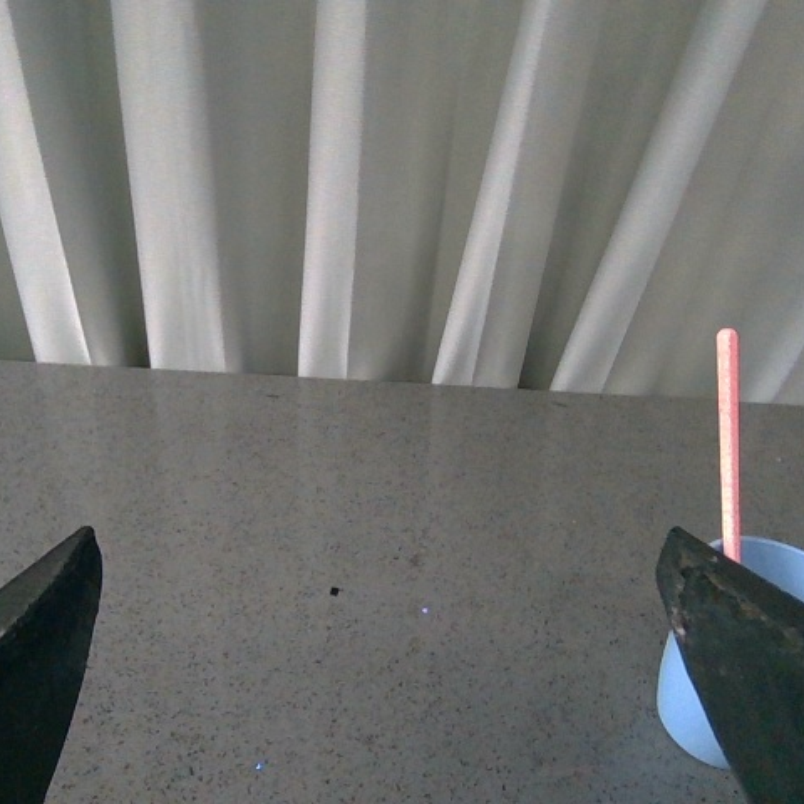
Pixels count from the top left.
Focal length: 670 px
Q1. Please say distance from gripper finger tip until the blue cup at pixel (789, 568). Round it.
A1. Around 13 in, I'd say.

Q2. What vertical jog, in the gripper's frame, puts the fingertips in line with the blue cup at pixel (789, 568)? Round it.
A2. You'd move 7 in down.

